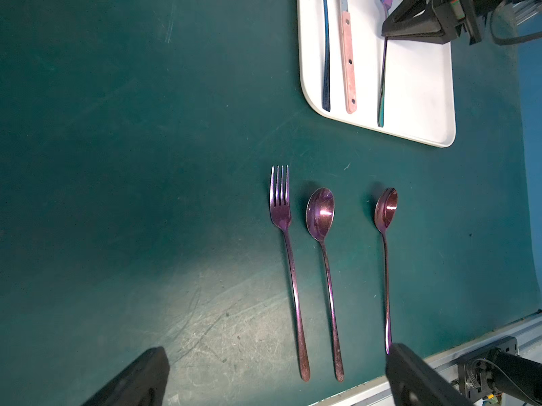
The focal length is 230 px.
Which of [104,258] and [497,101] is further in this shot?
[497,101]

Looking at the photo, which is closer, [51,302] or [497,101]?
[51,302]

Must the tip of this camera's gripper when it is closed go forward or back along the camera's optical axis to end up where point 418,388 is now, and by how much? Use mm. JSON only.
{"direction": "back", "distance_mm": 27}

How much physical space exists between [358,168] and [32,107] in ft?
0.996

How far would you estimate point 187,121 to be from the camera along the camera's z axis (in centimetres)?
20.7

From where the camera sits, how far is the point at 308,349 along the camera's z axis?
0.790 feet

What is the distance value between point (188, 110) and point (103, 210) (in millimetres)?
103

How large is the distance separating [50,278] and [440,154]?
0.494 meters

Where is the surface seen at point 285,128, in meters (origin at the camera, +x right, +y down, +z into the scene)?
(0.016, -0.075, 0.248)

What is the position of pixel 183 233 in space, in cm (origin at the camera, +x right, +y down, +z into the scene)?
(-7.5, 2.5, 19.9)

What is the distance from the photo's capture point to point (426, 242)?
0.338 meters

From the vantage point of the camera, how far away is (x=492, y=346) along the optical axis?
0.383 meters

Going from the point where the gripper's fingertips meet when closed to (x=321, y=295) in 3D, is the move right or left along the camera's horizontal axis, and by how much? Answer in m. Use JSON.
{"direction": "right", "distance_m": 0.054}

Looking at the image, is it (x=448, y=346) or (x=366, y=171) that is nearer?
(x=366, y=171)

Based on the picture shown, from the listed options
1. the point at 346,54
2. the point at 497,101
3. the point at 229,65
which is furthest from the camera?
the point at 497,101

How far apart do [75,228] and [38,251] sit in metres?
0.024

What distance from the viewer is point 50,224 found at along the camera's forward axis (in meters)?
0.164

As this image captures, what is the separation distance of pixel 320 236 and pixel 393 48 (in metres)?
0.283

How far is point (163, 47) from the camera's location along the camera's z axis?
0.203 m

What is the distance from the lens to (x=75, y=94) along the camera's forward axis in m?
0.176

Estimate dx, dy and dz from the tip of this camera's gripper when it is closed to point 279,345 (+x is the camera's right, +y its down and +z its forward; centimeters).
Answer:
(0.6, 8.3, 13.4)

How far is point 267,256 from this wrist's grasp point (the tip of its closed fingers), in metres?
0.136

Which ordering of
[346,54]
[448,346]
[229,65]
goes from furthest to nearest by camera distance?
[448,346] → [346,54] → [229,65]

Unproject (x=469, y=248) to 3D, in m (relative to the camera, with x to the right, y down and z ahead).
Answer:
(0.352, 0.075, 0.388)

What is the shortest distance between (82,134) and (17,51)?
0.060m

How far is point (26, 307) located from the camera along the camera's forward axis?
0.155 meters

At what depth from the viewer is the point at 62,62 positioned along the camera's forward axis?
175 millimetres
